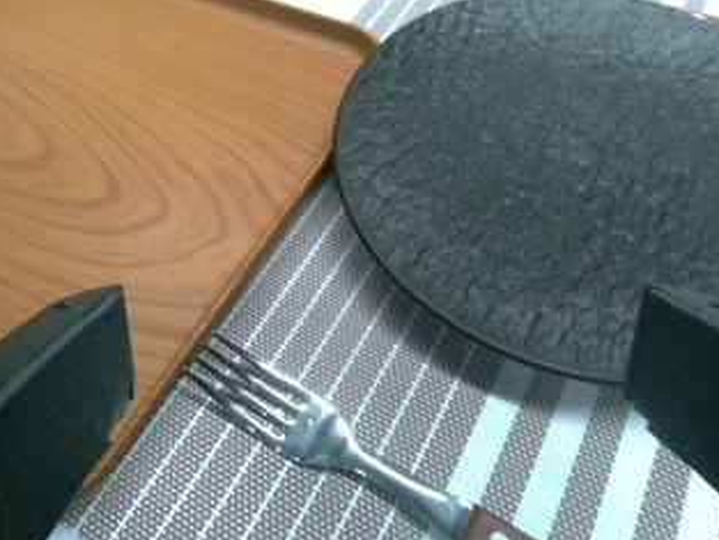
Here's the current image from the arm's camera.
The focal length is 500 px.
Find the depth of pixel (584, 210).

8.3 inches

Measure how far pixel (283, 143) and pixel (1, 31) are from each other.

7.8 inches

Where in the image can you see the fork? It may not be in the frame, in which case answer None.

(304, 426)

